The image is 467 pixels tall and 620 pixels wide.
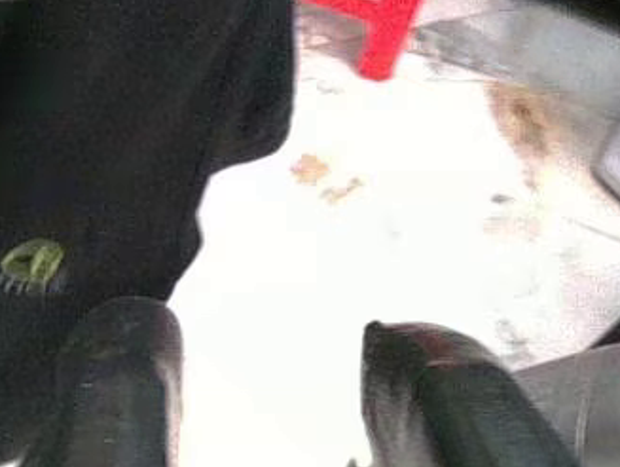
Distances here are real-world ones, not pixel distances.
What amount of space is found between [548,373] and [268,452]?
50.6 centimetres

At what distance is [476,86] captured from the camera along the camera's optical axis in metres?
1.300

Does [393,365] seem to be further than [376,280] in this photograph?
No

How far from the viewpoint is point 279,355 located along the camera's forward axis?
895 millimetres

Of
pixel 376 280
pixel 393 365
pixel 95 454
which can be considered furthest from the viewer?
pixel 376 280

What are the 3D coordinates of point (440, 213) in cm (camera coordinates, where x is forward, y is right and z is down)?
(111.2, 17.8, -2.6)

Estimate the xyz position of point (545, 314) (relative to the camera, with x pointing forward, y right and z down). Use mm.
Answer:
(1073, 308, 109)

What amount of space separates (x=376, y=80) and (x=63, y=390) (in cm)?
118.7

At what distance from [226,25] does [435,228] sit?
887 mm

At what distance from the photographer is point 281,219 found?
100.6 cm

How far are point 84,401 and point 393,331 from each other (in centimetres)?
4.1

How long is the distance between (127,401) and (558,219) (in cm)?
118.9

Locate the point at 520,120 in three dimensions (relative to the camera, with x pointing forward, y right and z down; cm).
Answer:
(129.1, 32.9, -17.8)

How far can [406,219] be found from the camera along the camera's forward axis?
1.083 m

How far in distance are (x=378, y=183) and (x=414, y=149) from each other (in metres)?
0.102

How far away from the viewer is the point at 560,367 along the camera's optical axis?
0.378 m

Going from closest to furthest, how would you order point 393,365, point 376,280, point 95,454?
point 95,454 → point 393,365 → point 376,280

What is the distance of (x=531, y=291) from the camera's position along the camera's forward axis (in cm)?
109.0

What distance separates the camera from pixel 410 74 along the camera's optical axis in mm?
1259

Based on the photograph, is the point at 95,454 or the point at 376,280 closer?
the point at 95,454

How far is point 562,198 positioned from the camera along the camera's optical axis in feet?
4.002

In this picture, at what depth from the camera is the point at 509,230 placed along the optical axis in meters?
1.141
